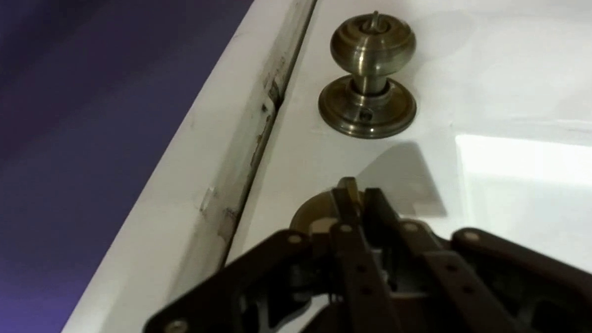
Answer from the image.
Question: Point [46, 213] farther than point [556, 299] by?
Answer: How much farther point [46, 213] is than point [556, 299] from the camera: 10.9 cm.

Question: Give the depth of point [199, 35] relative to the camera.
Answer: Point [199, 35] lies at roughly 33.0 cm from the camera.

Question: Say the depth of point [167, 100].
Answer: Point [167, 100] is at a depth of 27.1 cm.

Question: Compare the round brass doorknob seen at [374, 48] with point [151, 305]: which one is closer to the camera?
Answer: Looking at the round brass doorknob seen at [374, 48] and point [151, 305], the camera sits closer to point [151, 305].

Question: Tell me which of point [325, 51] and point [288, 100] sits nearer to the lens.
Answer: Comparing point [325, 51] with point [288, 100], the nearer to the camera is point [288, 100].

